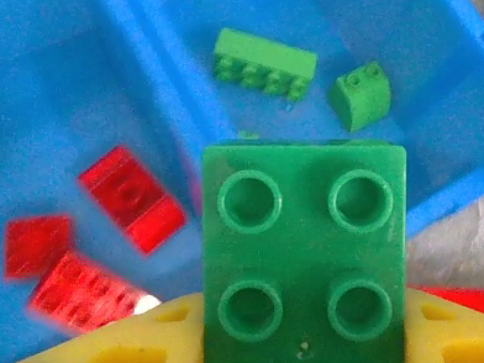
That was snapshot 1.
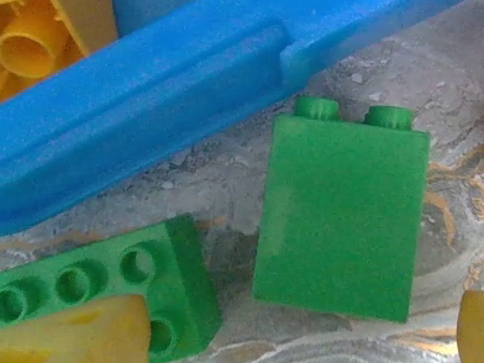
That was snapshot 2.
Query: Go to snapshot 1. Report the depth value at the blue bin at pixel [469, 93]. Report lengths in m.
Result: Approximately 0.247 m.
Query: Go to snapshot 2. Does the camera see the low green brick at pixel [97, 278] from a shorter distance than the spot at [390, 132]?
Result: No
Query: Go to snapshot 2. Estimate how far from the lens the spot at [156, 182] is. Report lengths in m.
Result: Roughly 0.137 m from the viewpoint.
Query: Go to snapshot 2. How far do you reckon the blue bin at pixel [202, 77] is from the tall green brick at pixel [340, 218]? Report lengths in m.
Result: 0.040 m or so.
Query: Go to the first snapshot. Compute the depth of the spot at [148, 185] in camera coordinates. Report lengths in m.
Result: It's roughly 0.286 m from the lens.
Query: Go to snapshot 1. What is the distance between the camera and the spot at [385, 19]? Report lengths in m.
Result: 0.279 m, roughly.
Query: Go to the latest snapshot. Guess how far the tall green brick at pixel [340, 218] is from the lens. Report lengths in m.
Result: 0.097 m or so.
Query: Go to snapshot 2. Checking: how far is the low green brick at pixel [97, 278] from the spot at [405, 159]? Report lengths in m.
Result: About 0.076 m apart.
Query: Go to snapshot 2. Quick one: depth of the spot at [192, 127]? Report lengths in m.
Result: Around 0.101 m.
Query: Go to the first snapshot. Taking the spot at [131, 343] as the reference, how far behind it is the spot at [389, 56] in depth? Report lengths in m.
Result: It's 0.217 m farther away.
